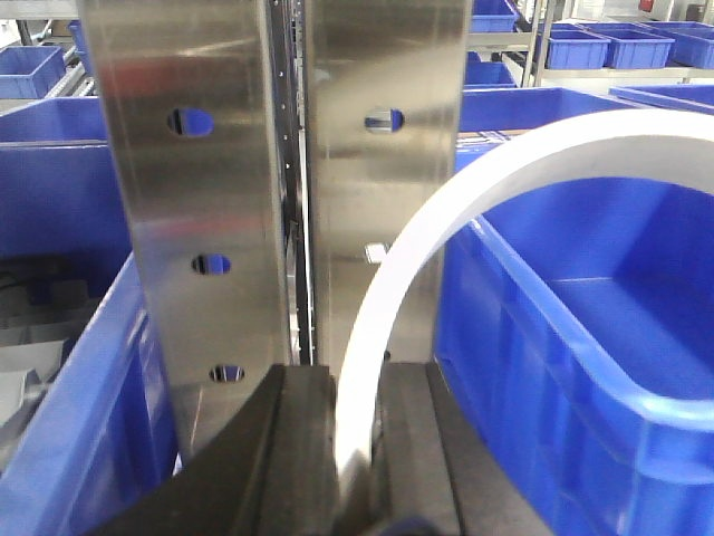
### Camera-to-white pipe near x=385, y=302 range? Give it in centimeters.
11.4 cm

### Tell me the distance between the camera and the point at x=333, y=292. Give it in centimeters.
19.8 cm

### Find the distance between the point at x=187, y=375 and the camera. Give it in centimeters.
21.4 cm

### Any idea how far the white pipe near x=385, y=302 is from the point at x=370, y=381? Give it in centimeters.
1.9 cm

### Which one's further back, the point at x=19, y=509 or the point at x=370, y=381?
the point at x=19, y=509

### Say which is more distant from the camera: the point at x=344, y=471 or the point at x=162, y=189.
the point at x=162, y=189

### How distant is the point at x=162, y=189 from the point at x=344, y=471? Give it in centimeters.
11.4 cm

